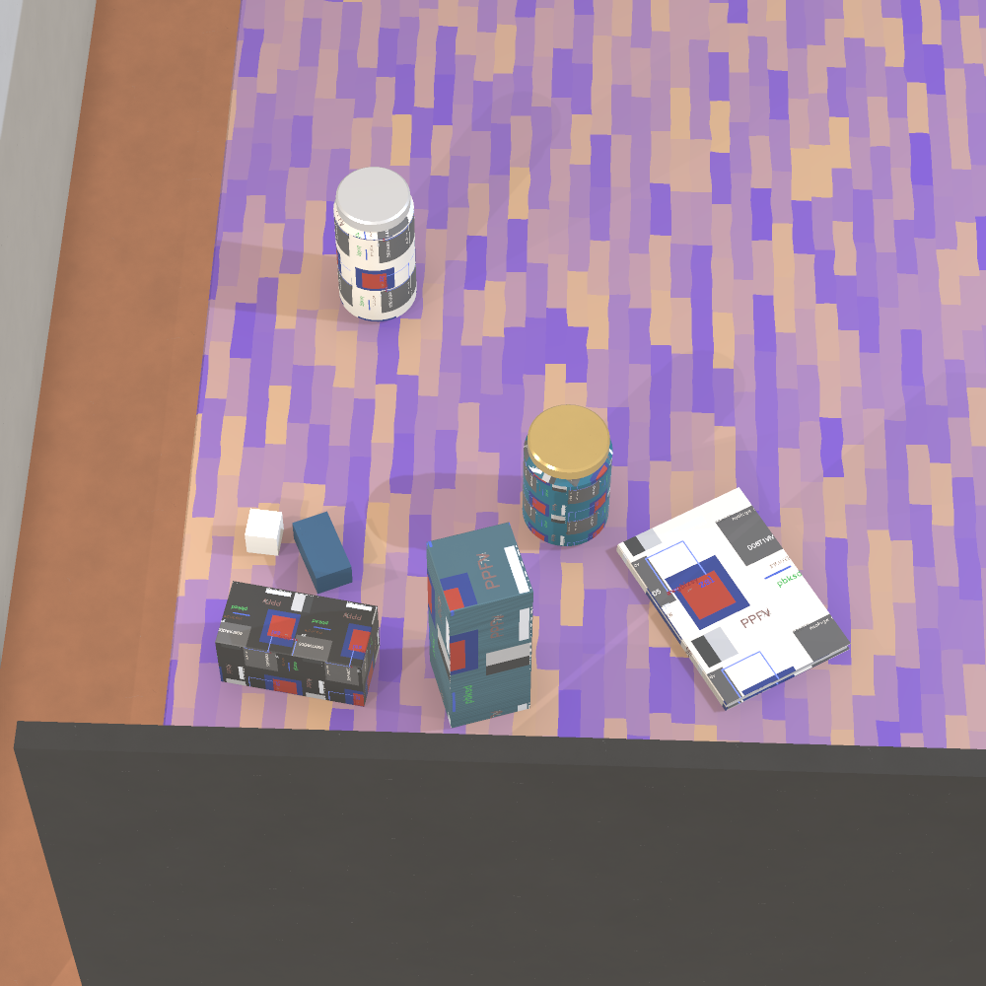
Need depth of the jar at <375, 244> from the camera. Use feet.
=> 8.7ft
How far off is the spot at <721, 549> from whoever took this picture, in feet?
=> 8.5ft
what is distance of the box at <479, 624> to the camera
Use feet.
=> 7.8ft
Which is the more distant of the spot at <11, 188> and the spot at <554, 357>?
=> The spot at <11, 188>
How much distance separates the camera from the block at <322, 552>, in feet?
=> 8.5ft
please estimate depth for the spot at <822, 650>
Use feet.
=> 8.4ft
